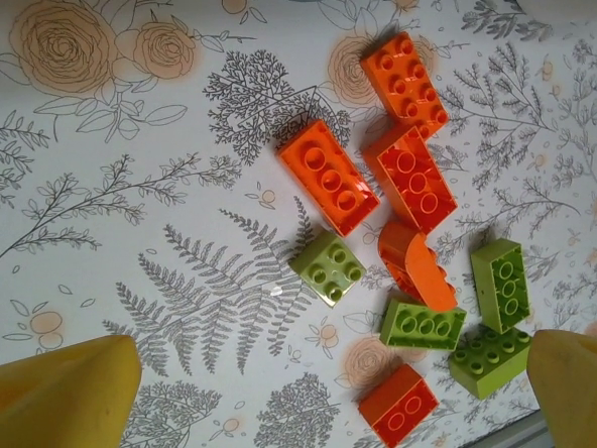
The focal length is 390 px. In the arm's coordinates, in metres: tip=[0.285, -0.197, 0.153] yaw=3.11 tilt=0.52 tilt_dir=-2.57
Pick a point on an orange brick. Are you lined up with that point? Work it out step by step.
Orange brick: at (328, 176)
Spot straight below the gripper: (225, 232)
Error right in the picture ≈ 0.059 m
Error up in the picture ≈ 0.029 m
Picture right, in the arm's axes = (cos(yaw), sin(yaw)) = (cos(3.11), sin(3.11)) = (-1.000, 0.032)
Picture up, in the arm's axes = (-sin(yaw), cos(yaw)) = (-0.032, -1.000)
Move = error right * picture right + error up * picture up = 0.059 * (-1.000, 0.032) + 0.029 * (-0.032, -1.000) = (-0.060, -0.027) m
New position = tip + move = (0.285, -0.197) + (-0.060, -0.027) = (0.225, -0.224) m
Length of the move = sqrt((-0.060)^2 + (-0.027)^2) = 0.066 m
Lined up (within 0.02 m)? 0.066 >= 0.02, so no
